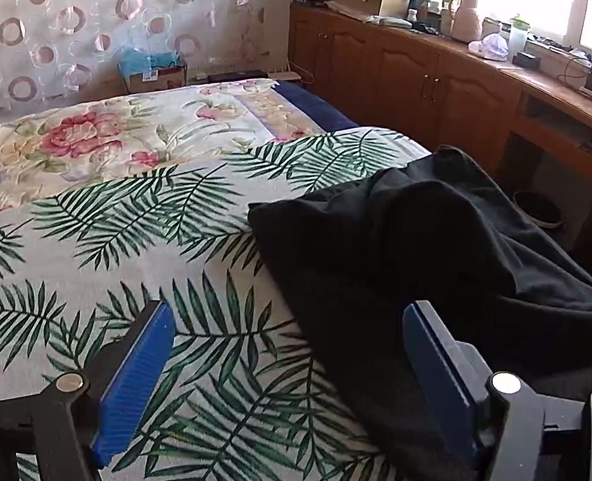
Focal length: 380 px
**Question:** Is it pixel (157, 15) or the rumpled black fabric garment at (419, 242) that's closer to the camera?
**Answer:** The rumpled black fabric garment at (419, 242)

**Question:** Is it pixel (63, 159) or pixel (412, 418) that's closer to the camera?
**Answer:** Pixel (412, 418)

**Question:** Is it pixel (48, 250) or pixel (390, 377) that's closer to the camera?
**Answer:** Pixel (390, 377)

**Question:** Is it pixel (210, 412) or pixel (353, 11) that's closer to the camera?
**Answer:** Pixel (210, 412)

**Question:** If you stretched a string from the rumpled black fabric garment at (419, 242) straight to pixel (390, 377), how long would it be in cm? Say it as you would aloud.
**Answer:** Nine centimetres

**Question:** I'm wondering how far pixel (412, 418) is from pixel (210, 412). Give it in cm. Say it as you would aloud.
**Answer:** Eleven centimetres

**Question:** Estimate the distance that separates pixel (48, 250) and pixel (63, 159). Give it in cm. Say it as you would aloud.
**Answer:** Seventy-six centimetres

